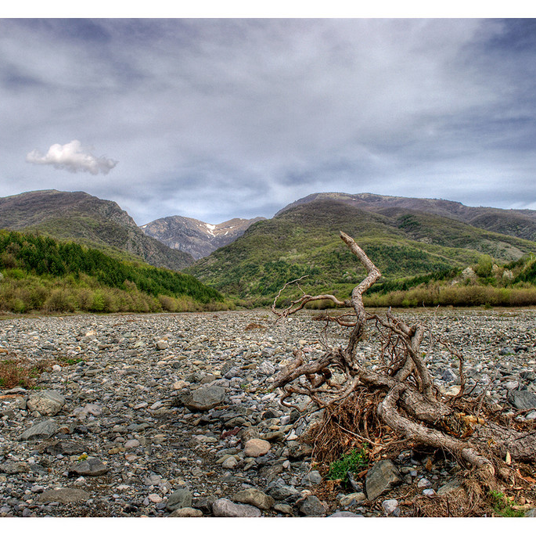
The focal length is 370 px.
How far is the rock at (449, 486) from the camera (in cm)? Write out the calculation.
Opposite edges: (438, 495), (460, 479)
Actual size ≈ 26.3 cm
Size in pixels = √((460 - 438)² + (495 - 479)²) = 27 px
Depth = focal length · actual size / size in pixels = 370 · 26.3 / 27 = 360.4 cm
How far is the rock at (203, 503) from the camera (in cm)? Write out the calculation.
Opposite edges: (193, 501), (215, 501)
Actual size ≈ 22.4 cm
Size in pixels = 215 - 193 = 22 px
Depth = focal length · actual size / size in pixels = 370 · 22.4 / 22 = 376.7 cm
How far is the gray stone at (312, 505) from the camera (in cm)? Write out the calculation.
Opposite edges: (298, 509), (326, 509)
Actual size ≈ 27.4 cm
Size in pixels = 326 - 298 = 28 px
Depth = focal length · actual size / size in pixels = 370 · 27.4 / 28 = 362.1 cm
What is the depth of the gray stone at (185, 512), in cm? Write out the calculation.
Opposite edges: (169, 513), (203, 513)
Actual size ≈ 32.5 cm
Size in pixels = 203 - 169 = 34 px
Depth = focal length · actual size / size in pixels = 370 · 32.5 / 34 = 353.7 cm
